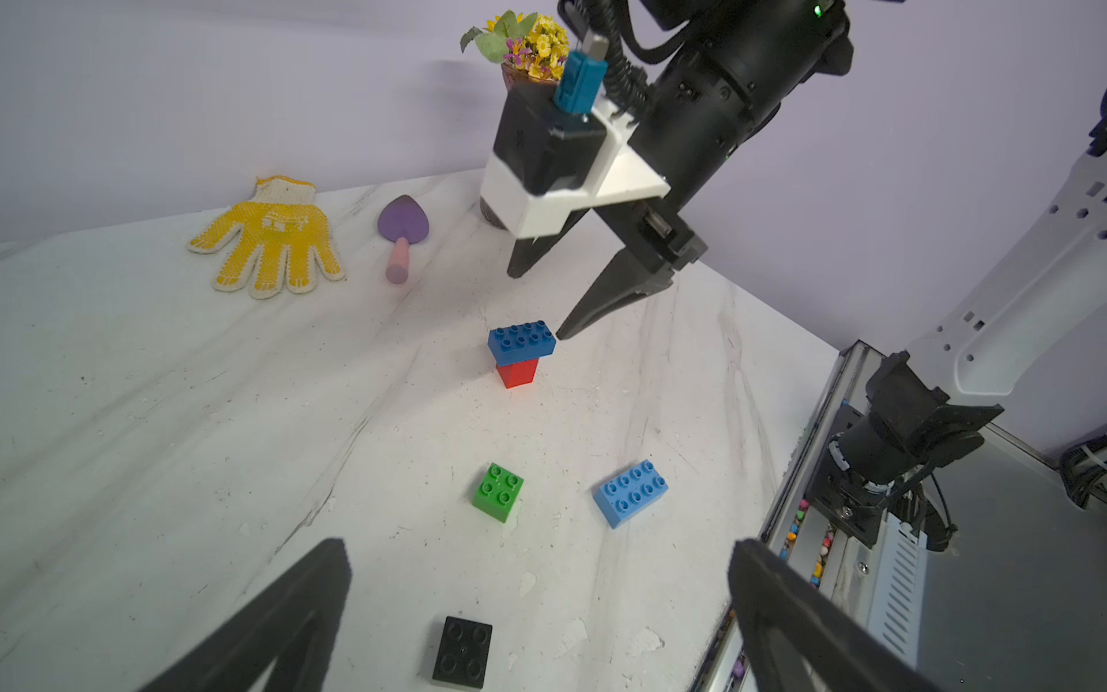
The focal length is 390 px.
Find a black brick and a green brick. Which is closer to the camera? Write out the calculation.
Black brick: pixel (462, 652), depth ≈ 24.7 cm
Green brick: pixel (497, 492), depth ≈ 32.5 cm
Compare the depths: 24.7 < 32.5
Closer to the camera: black brick
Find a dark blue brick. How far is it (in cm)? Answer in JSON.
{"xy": [521, 342], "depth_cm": 39.2}
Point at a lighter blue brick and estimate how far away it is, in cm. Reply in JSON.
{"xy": [629, 492], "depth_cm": 35.4}
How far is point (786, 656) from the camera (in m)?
0.083
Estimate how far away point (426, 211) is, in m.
0.636
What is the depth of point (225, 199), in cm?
53.6
